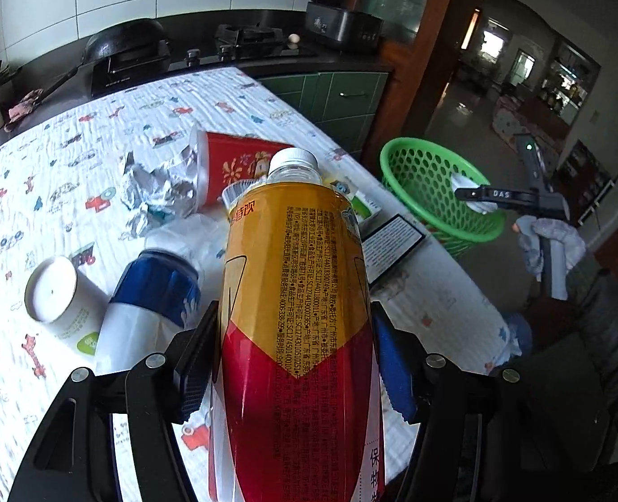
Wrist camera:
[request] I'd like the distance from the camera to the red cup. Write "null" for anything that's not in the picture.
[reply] Looks like 24.6 cm.
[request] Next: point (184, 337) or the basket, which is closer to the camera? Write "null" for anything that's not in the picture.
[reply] Looks like point (184, 337).
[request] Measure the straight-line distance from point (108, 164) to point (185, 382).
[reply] About 36.6 cm apart.
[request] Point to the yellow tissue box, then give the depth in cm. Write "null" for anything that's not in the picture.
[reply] null
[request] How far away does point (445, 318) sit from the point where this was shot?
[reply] I'd say 25.7 cm.
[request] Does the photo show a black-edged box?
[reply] Yes.
